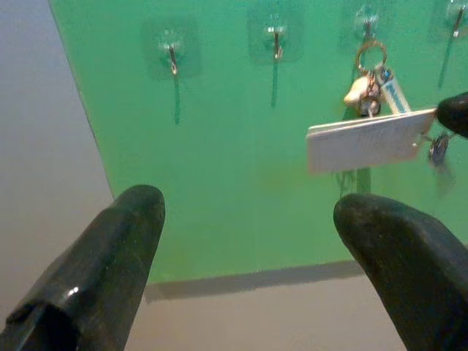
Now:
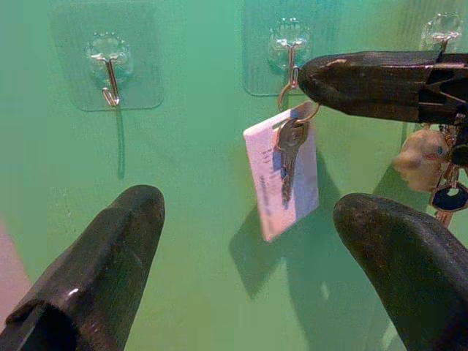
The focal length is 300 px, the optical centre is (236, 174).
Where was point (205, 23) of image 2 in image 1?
[226, 22]
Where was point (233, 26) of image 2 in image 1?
[242, 23]
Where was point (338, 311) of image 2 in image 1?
[324, 217]
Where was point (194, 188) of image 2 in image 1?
[222, 127]
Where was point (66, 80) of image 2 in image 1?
[145, 62]
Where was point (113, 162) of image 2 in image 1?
[172, 112]
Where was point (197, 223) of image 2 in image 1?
[225, 151]
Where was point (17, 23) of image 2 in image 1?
[121, 30]
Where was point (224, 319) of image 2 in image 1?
[245, 225]
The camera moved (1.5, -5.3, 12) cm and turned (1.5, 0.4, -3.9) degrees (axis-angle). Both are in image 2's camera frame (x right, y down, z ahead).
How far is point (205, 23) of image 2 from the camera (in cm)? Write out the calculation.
Same point in image 1: (226, 22)
Lens distortion: small
Corrected for the turn = (226, 22) rotated by (-1.5, -0.4, 3.9) degrees = (234, 31)
Disparity in x = 234 - 205 = 29 px
Pixels from centre = 234 - 236 = -2 px
Depth = (focal length · move right - pixels from centre · move ahead) / disparity = (300 · 1.5 - (-2) · 12) / 29 = (450 - (-24)) / 29 = 474 / 29 = 16.3 cm
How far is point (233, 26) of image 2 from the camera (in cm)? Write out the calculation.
Same point in image 1: (242, 23)
Lens distortion: small
Corrected for the turn = (242, 23) rotated by (-1.5, -0.4, 3.9) degrees = (250, 33)
Disparity in x = 250 - 233 = 17 px
Pixels from centre = 250 - 236 = 14 px
Depth = (focal length · move right - pixels from centre · move ahead) / disparity = (300 · 1.5 - 14 · 12) / 17 = (450 - 168) / 17 = 282 / 17 = 16.6 cm
